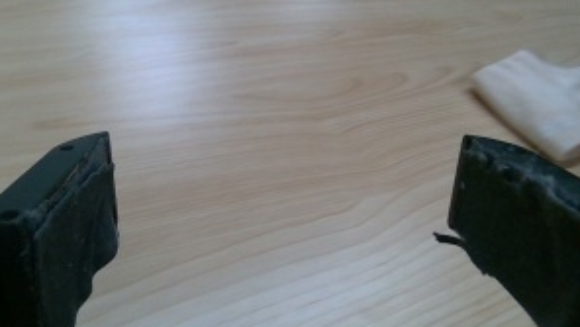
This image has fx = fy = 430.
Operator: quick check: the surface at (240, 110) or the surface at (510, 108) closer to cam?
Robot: Looks like the surface at (240, 110).
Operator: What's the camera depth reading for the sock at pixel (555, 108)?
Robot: 301 mm, roughly.
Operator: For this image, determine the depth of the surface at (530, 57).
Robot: Depth: 336 mm.
